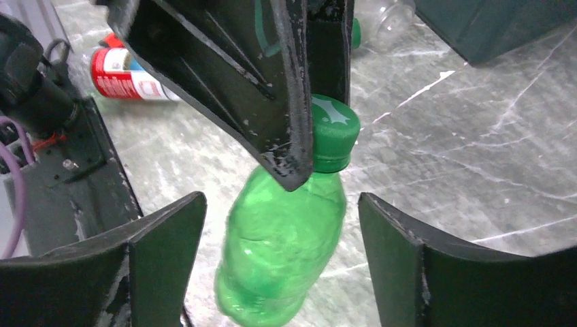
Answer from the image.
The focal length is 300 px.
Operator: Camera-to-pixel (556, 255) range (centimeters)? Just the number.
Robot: 4.0
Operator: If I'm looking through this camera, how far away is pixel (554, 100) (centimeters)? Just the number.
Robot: 37.0
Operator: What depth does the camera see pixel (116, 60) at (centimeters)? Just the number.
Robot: 35.3
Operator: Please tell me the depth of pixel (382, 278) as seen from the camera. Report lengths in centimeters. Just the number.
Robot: 11.2
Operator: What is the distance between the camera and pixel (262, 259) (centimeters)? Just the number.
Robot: 12.6
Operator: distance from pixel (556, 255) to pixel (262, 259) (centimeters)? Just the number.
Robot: 10.3
